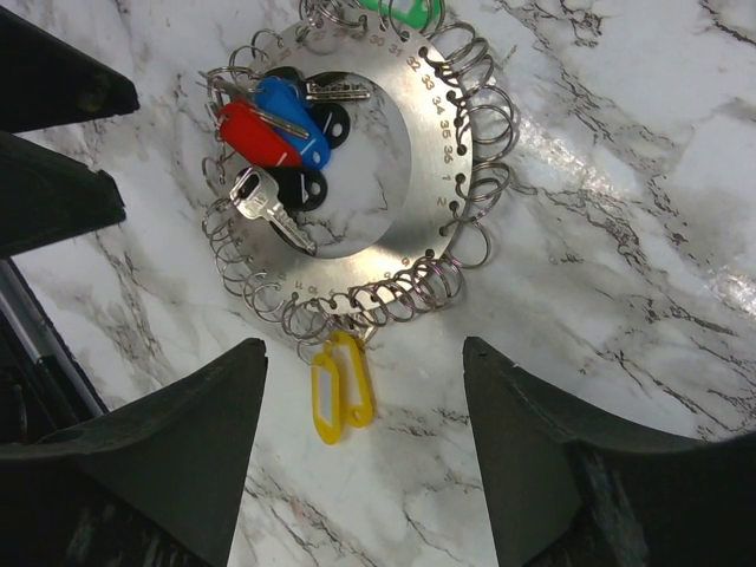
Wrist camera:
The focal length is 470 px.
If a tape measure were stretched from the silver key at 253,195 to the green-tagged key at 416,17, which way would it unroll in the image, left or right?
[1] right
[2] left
1

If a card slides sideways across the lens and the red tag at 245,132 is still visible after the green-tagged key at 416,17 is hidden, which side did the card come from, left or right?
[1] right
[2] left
1

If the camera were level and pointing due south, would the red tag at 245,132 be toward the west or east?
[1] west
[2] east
2

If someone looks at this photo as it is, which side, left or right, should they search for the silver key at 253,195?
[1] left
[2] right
1

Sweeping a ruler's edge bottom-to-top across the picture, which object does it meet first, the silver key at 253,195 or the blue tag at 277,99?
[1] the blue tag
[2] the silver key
2

